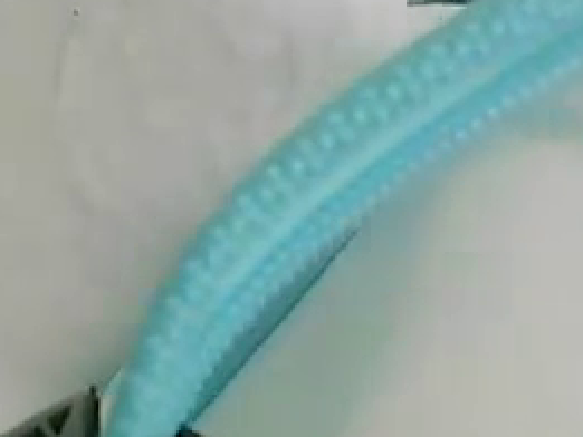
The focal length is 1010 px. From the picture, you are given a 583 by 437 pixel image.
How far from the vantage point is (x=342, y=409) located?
293mm

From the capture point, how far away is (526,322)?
0.30 m

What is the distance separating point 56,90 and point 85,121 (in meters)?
0.01

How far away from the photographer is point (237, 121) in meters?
0.29

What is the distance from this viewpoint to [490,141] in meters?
0.30

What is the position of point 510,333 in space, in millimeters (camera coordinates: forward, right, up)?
(301, 62, -33)

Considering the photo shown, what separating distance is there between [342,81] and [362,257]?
5.2 cm

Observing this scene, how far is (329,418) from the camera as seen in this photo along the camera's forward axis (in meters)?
0.29

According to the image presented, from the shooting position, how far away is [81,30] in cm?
28.8

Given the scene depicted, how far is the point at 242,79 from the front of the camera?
0.29 metres

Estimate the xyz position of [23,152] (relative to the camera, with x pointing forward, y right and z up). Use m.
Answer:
(0.284, -0.077, 0.019)

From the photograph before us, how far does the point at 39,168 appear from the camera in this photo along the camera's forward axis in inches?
11.18

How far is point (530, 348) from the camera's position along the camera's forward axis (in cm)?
30.2

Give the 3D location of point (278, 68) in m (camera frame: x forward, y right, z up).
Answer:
(0.296, -0.004, 0.044)
